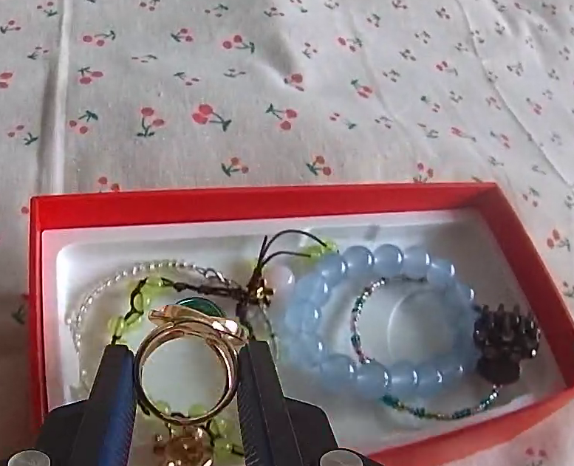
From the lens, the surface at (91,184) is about 22 centimeters away.
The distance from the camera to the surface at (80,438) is 8 centimeters.
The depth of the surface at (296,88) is 29 centimeters.
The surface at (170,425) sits 14 centimeters from the camera.
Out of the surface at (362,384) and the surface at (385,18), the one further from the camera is the surface at (385,18).
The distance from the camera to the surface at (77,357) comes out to 14 centimeters.
